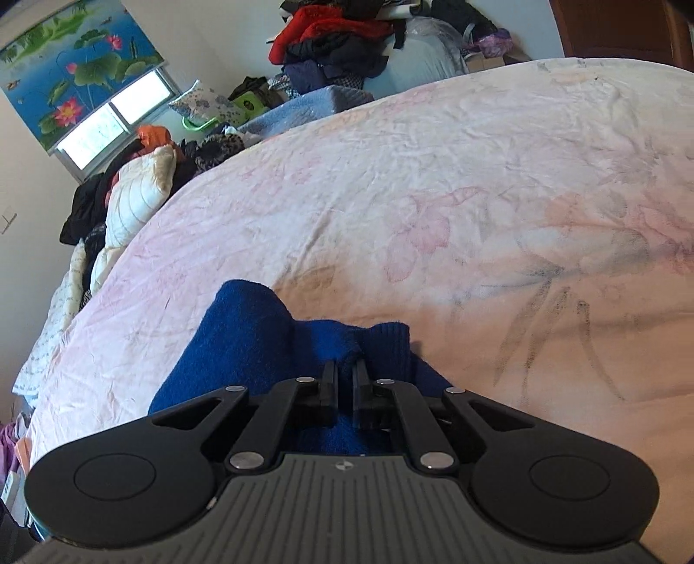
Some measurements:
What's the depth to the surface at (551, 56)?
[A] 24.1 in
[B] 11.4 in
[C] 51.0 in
C
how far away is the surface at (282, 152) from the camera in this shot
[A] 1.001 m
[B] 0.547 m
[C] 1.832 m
B
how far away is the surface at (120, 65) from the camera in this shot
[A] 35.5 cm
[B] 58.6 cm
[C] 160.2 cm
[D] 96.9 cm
C
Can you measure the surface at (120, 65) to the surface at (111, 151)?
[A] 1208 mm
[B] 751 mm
B
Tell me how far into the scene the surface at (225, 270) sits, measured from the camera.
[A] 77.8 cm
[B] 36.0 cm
B
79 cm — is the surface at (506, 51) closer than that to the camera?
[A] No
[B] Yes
A
